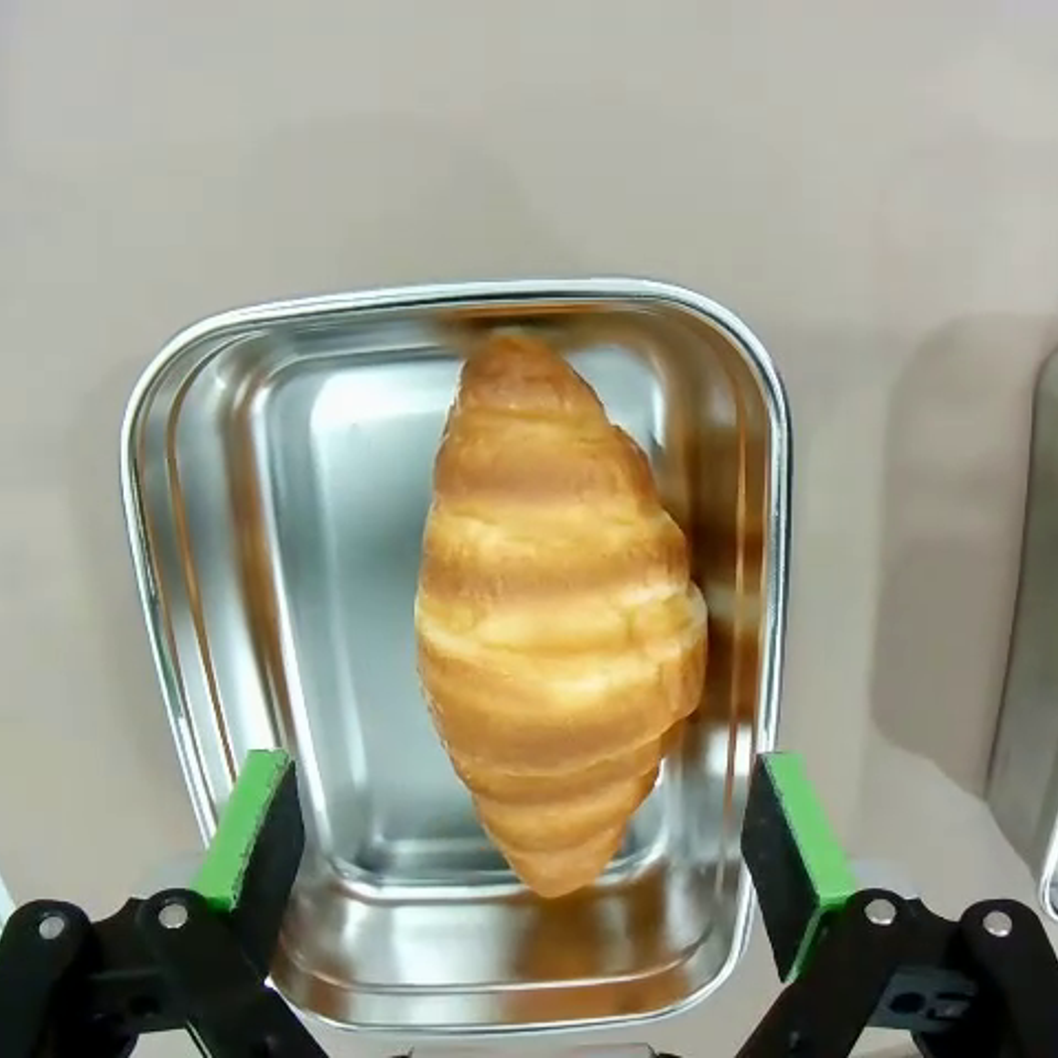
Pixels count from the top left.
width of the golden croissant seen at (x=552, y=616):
2.5 inches
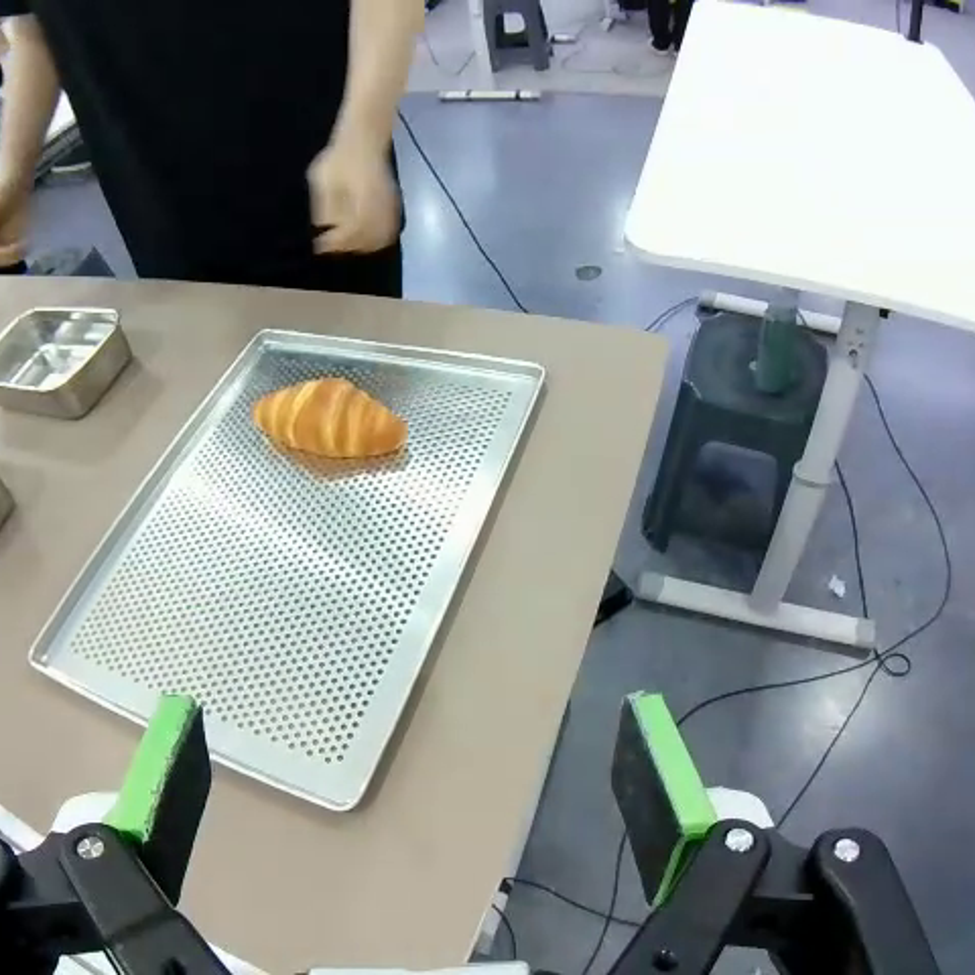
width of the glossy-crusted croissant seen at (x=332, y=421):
2.8 inches
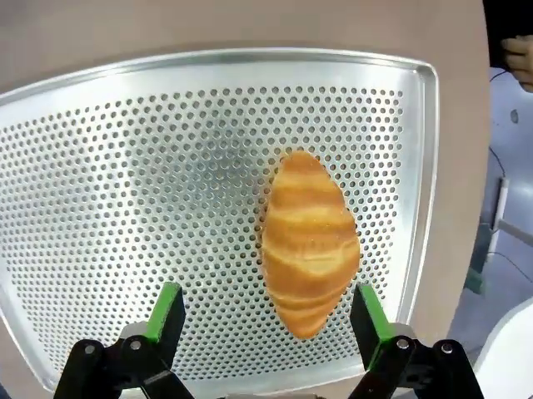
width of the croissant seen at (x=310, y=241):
2.5 inches
